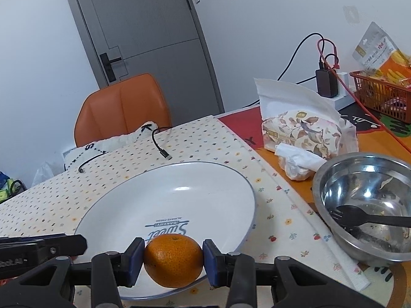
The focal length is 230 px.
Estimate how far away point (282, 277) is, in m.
0.073
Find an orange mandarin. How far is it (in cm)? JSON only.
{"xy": [174, 260], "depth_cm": 12.1}
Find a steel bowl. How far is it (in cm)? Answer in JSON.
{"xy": [369, 214], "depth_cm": 17.0}
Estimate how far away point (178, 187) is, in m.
0.314
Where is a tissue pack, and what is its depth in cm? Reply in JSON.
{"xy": [303, 133], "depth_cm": 27.5}
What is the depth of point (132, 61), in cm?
152.4
